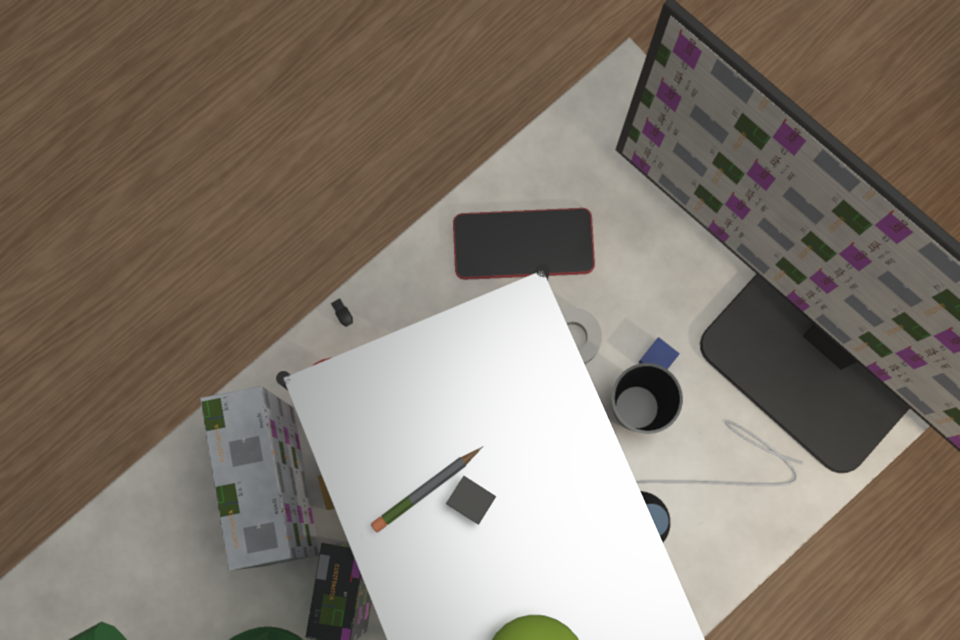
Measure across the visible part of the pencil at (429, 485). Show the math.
Physical size ~ 9.1 cm
Endpoints: (373, 528), (483, 446)
Apparent size = sqrt((483 - 373)**2 + (528 - 446)**2) = 137 px
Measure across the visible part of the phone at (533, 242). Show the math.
Physical size ~ 15.4 cm
Endpoints: (454, 246), (593, 240)
Apparent size = sqrt((593 - 454)**2 + (246 - 240)**2) = 139 px
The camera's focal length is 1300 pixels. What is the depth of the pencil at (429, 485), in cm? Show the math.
Depth = focal length * physical size / apparent size = 1300 * 9.1 / 137 = 86.4 cm
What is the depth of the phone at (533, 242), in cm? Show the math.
Depth = focal length * physical size / apparent size = 1300 * 15.4 / 139 = 144.0 cm
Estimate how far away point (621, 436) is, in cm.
141.6
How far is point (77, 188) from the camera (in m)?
2.291
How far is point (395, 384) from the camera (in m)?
0.883
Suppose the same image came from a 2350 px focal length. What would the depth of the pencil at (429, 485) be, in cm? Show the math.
Depth = focal length * physical size / apparent size = 2350 * 9.1 / 137 = 156.1 cm
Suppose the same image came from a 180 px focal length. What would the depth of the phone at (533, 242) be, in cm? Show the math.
Depth = focal length * physical size / apparent size = 180 * 15.4 / 139 = 19.9 cm
